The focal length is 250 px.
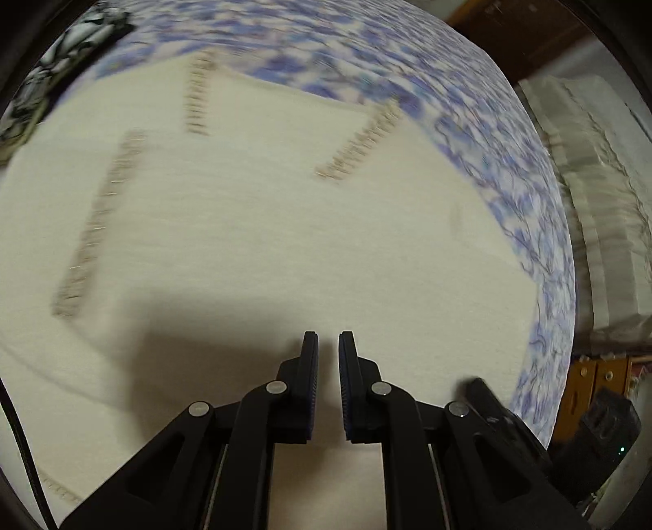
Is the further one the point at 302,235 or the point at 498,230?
the point at 498,230

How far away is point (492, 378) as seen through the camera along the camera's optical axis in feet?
0.64

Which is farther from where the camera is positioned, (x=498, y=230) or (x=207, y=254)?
(x=498, y=230)

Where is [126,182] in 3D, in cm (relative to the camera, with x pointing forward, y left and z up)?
(12.4, 13.7, 6.5)

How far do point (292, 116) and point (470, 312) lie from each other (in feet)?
0.75

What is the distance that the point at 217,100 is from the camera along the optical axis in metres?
0.16

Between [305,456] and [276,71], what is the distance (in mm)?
333

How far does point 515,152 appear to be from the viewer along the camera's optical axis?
0.34 m

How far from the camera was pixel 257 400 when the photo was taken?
2.68 inches

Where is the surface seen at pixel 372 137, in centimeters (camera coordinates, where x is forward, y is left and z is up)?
(19.4, -4.2, 12.2)

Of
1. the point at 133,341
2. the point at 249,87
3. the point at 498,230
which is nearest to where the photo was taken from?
the point at 133,341

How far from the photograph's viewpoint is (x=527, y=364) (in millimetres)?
238

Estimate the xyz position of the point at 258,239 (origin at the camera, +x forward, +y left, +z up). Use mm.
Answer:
(152, 41, 23)

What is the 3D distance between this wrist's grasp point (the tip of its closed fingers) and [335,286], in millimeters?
44

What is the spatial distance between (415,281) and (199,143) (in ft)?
0.64

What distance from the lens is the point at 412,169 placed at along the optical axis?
20.1 centimetres

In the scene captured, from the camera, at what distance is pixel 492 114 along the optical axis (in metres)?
0.34

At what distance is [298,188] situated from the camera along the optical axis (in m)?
0.17

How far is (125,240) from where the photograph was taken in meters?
0.12

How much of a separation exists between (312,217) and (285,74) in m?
0.17

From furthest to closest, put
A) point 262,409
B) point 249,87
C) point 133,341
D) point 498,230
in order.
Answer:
1. point 498,230
2. point 249,87
3. point 133,341
4. point 262,409

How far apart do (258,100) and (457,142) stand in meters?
0.24

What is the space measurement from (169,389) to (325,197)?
0.536 ft

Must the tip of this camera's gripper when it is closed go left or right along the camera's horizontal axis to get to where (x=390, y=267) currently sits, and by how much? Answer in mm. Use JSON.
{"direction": "right", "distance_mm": 49}

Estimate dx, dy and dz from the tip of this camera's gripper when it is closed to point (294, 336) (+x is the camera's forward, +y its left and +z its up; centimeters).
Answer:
(1.8, 1.8, -0.1)

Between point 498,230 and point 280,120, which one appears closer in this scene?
point 280,120

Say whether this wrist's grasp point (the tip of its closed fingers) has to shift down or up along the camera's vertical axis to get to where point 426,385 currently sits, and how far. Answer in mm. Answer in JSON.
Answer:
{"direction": "down", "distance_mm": 50}
